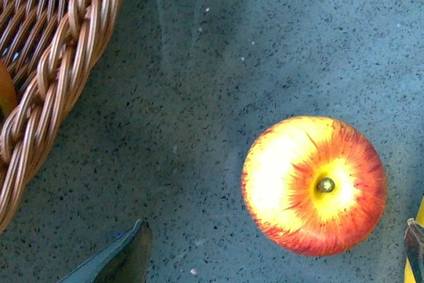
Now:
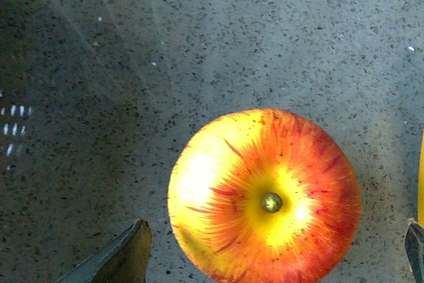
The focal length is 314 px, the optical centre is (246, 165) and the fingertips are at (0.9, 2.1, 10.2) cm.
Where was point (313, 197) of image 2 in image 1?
[357, 188]
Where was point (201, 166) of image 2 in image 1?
[286, 147]
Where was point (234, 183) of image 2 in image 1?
[308, 164]
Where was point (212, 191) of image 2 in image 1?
[292, 166]
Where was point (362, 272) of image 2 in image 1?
[359, 263]
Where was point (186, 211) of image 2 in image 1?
[267, 176]
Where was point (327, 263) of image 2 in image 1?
[356, 238]
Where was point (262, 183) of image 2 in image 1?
[324, 169]
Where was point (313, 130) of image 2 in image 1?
[365, 141]
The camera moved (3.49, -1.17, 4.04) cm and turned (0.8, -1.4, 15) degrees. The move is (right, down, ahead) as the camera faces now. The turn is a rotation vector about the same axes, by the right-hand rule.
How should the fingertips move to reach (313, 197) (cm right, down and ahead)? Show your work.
Same point in image 1: (357, 188)
Lens distortion: small
Corrected for the turn = (357, 188) rotated by (-0.8, 1.4, -15) degrees = (368, 162)
Shift in x = 368 - 313 = 55 px
Pixels from centre = 368 - 246 = 122 px
Depth = (focal length * move right - pixels from centre * move ahead) / shift = (314 * 3.49 - 122 * 4.04) / 55 = (1095.86 - 492.88) / 55 = 602.98 / 55 = 11.0 cm
Right of the camera = (x - centre x) * depth / focal length = (313 - 246) * 11.0 / 314 = 2.3 cm
Down from the camera = (y - centre y) * depth / focal length = (197 - 165) * 11.0 / 314 = 1.1 cm
From the fingertips = (right, down, depth) - fingertips = (2.3, 1.1, 11.0) - (0.9, 2.1, 10.2) = (1.4, -1.0, 0.8) cm
If I closed now, would that point be between the fingertips? maybe
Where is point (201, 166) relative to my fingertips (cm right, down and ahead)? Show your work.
Same point in image 1: (286, 147)
Lens distortion: small
Corrected for the turn = (286, 147) rotated by (-0.8, 1.4, -15) degrees = (288, 141)
Shift in x = 288 - 201 = 87 px
Pixels from centre = 288 - 246 = 42 px
Depth = (focal length * move right - pixels from centre * move ahead) / shift = (314 * 3.49 - 42 * 4.04) / 87 = (1095.86 - 169.68) / 87 = 926.18 / 87 = 10.6 cm
Right of the camera = (x - centre x) * depth / focal length = (201 - 246) * 10.6 / 314 = -1.5 cm
Down from the camera = (y - centre y) * depth / focal length = (166 - 165) * 10.6 / 314 = 0.0 cm
From the fingertips = (right, down, depth) - fingertips = (-1.5, 0.0, 10.6) - (0.9, 2.1, 10.2) = (-2.4, -2.1, 0.4) cm
If I closed now, would that point be between the fingertips? no
